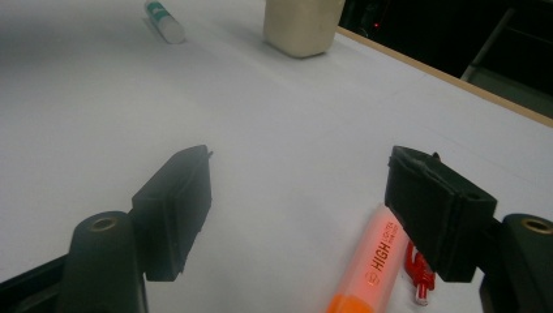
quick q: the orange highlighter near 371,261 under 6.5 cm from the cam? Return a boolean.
false
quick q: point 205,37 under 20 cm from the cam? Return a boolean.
false
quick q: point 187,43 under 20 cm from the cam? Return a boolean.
false
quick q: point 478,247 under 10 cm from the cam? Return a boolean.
true
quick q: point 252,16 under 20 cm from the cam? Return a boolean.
false
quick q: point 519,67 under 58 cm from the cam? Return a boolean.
false
